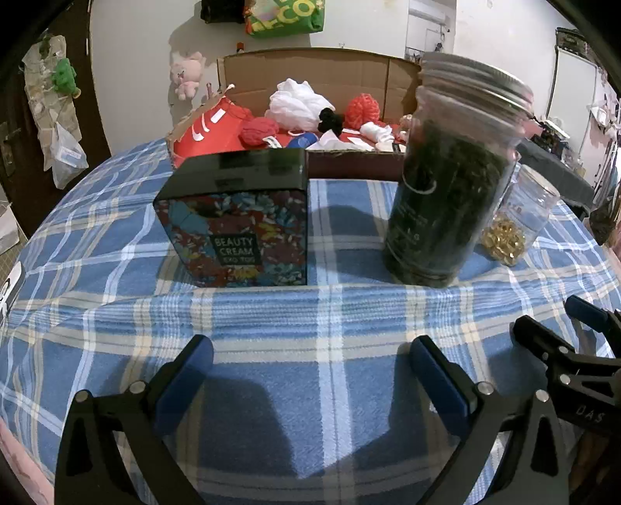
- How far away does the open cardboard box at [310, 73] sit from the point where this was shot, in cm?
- Estimated at 29.9 centimetres.
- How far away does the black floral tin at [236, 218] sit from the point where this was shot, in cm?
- Estimated at 9.4 centimetres.
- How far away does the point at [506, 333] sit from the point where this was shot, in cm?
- Estimated at 11.1 centimetres.
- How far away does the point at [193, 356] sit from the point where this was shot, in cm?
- Estimated at 8.5 centimetres.
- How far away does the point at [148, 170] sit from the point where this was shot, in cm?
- Estimated at 25.1 centimetres.
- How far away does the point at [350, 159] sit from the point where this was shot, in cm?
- Estimated at 17.3 centimetres.
